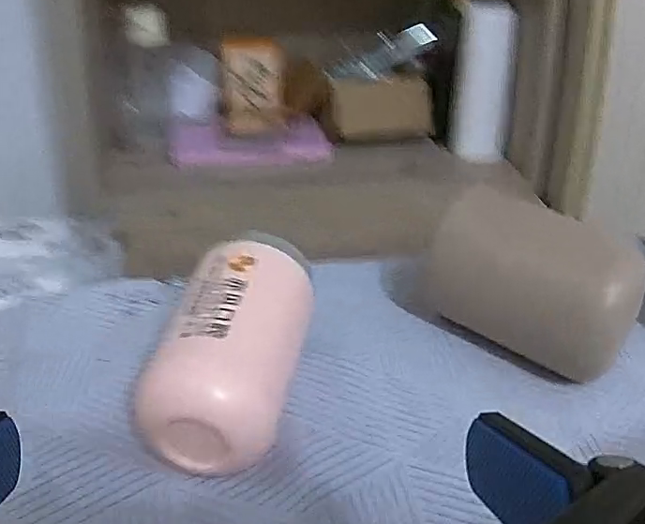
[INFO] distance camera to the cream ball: not in view
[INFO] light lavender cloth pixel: column 321, row 521
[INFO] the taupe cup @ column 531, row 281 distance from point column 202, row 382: 166 millimetres
